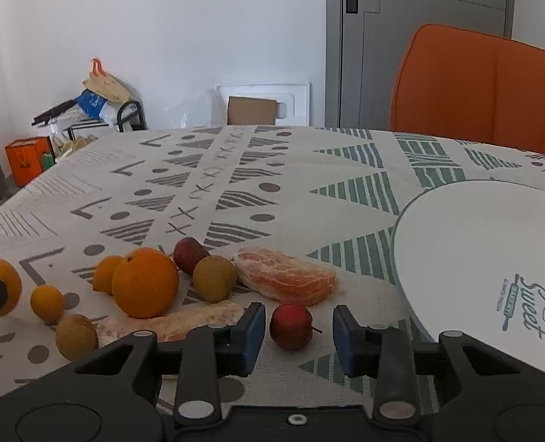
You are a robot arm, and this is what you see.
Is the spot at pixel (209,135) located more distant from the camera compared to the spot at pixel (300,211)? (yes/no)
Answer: Yes
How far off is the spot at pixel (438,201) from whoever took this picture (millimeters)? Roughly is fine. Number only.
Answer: 212
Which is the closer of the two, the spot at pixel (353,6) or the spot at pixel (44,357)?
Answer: spot at pixel (44,357)
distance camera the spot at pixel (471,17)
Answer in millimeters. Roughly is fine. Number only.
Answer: 1141
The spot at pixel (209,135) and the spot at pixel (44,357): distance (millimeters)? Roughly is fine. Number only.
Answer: 331
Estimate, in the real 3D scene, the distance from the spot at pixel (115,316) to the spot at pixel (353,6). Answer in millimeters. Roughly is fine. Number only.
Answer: 1528
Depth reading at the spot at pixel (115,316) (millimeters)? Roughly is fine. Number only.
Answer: 182
